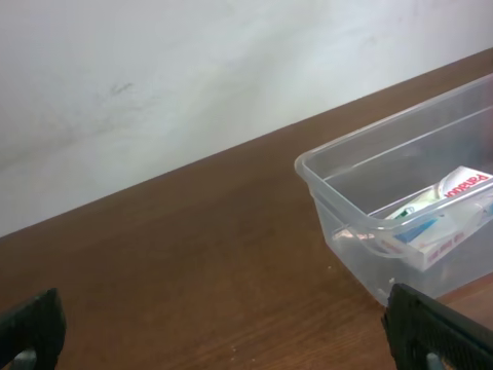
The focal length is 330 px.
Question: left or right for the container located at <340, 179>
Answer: Right.

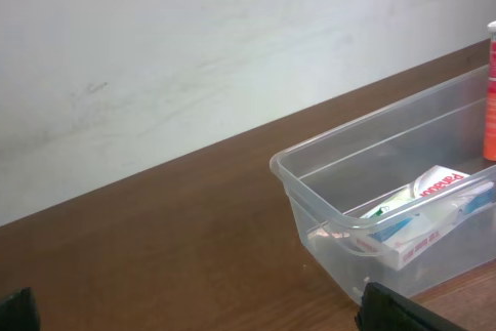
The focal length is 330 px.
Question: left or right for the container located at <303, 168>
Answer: Right.

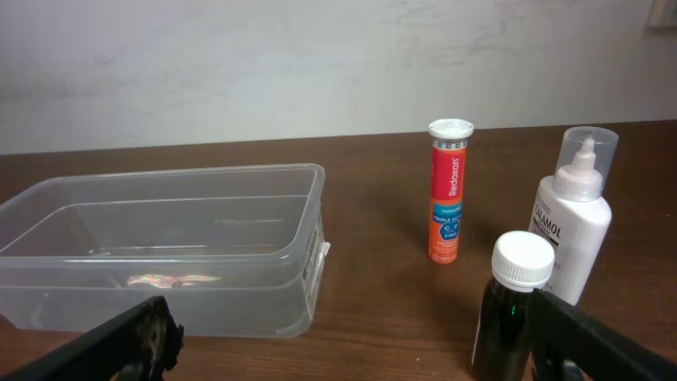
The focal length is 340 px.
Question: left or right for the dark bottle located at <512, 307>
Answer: Right.

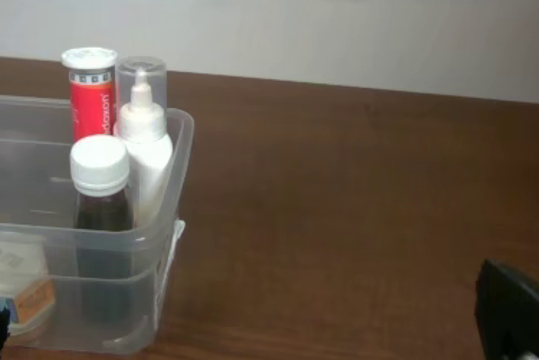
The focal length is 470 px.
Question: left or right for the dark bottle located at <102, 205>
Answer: Left.

